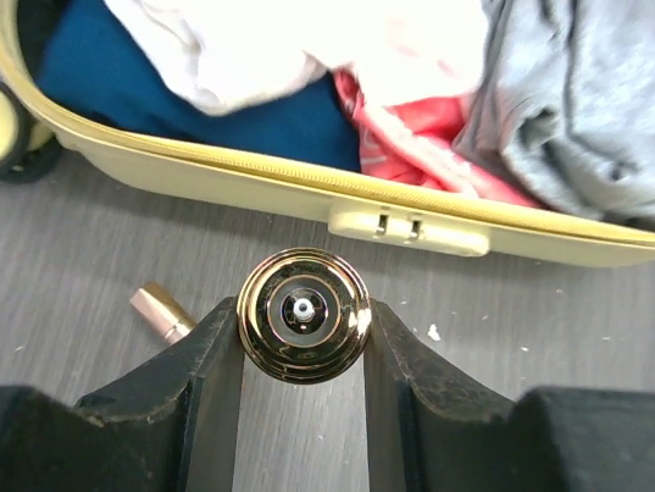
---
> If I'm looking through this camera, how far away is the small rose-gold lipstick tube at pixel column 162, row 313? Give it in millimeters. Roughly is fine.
Roughly 270mm from the viewpoint.
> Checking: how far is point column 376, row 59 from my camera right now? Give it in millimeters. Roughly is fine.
220mm from the camera.
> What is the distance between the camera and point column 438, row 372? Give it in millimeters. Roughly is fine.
Approximately 90mm.
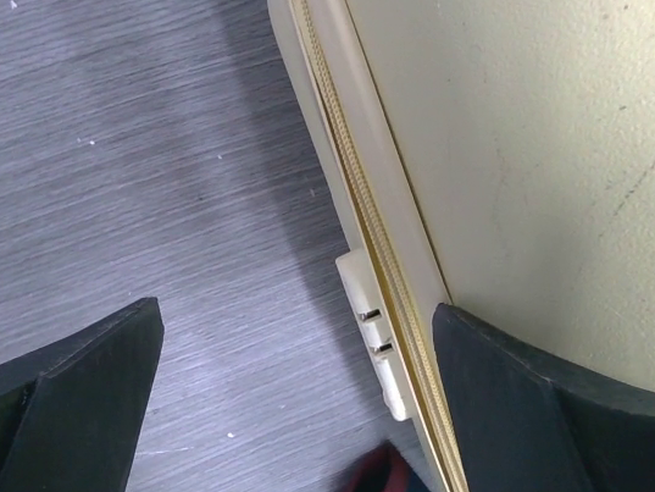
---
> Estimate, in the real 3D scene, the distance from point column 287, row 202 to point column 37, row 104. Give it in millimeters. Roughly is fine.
About 138mm, straight-line.
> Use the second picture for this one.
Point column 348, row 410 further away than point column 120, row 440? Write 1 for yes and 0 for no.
1
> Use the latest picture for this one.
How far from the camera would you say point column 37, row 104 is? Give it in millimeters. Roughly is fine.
236mm from the camera.
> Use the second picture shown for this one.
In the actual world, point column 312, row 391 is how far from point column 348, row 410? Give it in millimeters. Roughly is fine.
About 28mm apart.
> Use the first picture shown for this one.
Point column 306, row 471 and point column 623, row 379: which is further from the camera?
Probably point column 623, row 379.
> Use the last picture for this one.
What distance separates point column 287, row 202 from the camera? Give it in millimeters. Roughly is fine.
Its depth is about 274mm.
